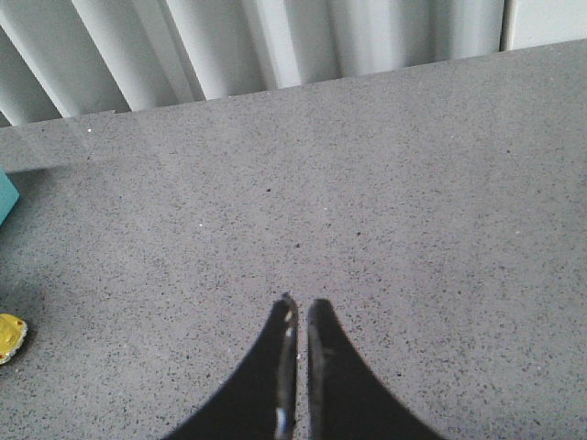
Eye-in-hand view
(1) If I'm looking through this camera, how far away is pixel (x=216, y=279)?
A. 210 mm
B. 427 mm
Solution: B
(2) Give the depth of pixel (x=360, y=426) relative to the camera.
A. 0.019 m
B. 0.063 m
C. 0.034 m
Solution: B
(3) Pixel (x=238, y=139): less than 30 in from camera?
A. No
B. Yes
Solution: B
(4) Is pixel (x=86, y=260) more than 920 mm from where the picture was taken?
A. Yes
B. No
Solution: B
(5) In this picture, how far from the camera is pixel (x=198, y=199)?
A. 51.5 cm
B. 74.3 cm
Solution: A
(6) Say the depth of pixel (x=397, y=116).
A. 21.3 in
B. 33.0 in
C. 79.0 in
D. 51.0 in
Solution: A
